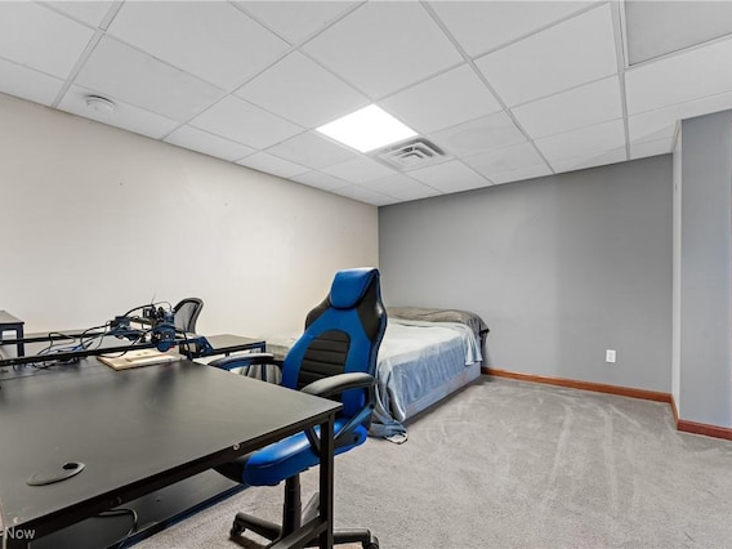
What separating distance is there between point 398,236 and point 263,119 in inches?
118

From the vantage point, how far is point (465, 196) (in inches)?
185

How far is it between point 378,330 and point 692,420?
2675mm

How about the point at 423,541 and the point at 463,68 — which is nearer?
the point at 423,541

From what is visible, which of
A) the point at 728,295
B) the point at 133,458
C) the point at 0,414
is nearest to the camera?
the point at 133,458

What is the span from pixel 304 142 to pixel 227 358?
6.91 feet

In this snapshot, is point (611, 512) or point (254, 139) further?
point (254, 139)

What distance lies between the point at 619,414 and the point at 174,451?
356cm

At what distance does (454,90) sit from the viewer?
2304 millimetres

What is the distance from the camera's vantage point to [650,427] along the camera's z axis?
9.12 ft

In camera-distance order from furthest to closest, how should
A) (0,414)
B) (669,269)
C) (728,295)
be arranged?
(669,269) → (728,295) → (0,414)

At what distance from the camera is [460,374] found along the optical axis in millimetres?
3784

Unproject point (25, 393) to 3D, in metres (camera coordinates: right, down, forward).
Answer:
(-1.01, 0.35, 1.11)

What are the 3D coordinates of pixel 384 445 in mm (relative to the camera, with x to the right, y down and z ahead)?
(135, 1189, 2538)

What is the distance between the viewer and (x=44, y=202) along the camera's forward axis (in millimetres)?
2599

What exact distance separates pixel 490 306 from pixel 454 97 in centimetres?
279

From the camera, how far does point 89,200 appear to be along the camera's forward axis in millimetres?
2796

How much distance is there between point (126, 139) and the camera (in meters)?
2.98

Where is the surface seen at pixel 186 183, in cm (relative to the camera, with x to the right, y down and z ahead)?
(-162, -82, 335)

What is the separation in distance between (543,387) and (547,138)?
2.56m

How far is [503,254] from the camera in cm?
438

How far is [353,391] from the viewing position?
1.56 m
